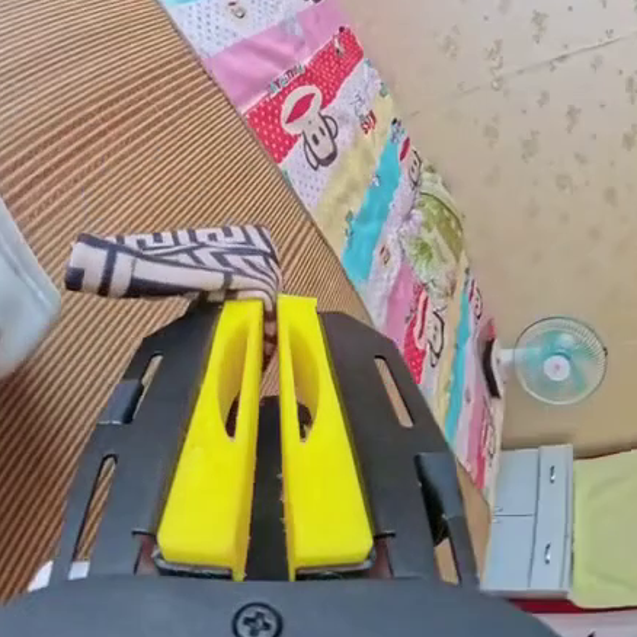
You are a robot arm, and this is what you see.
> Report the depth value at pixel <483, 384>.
5 ft.
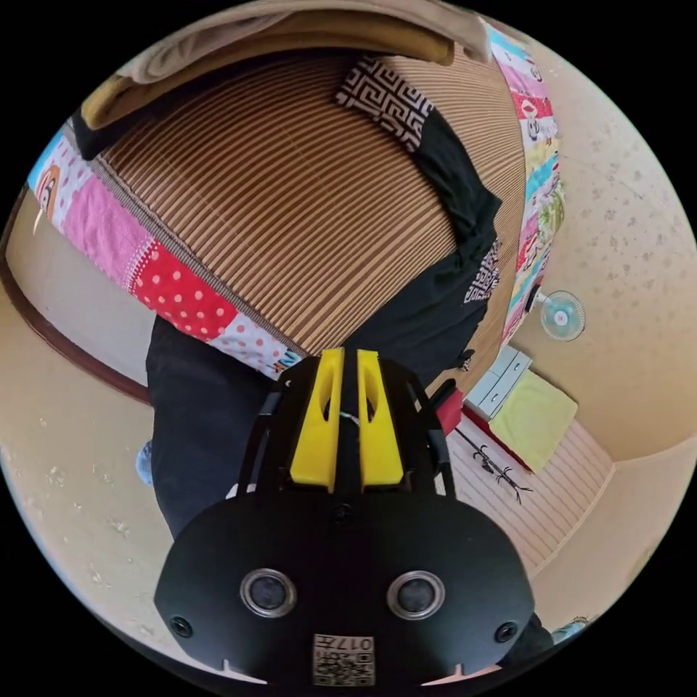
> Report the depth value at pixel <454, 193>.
1 ft.
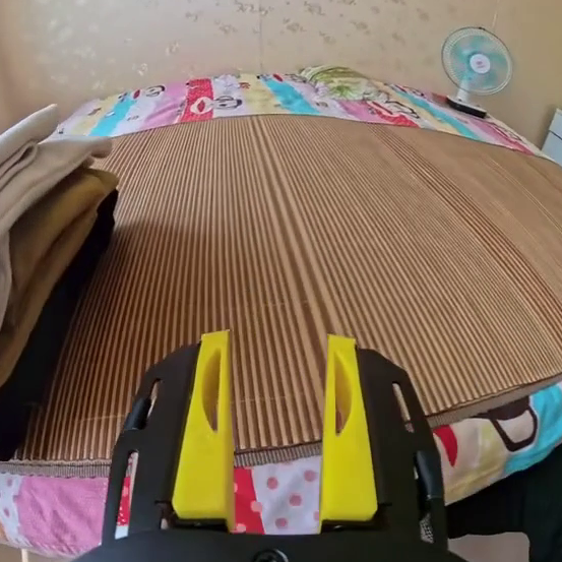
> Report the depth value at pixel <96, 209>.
1 ft.
